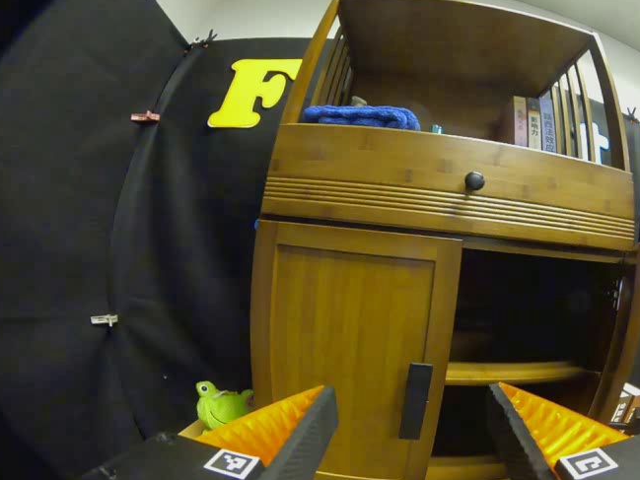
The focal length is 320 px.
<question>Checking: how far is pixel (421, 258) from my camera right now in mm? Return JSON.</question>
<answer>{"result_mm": 390}</answer>
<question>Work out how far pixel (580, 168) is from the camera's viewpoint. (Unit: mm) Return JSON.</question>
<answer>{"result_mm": 333}</answer>
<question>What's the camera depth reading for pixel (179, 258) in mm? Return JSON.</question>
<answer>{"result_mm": 932}</answer>
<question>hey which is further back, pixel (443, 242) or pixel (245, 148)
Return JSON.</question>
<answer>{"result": "pixel (245, 148)"}</answer>
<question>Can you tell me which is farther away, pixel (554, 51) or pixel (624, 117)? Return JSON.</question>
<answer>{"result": "pixel (624, 117)"}</answer>
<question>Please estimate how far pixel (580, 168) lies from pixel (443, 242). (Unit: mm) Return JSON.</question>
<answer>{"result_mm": 255}</answer>
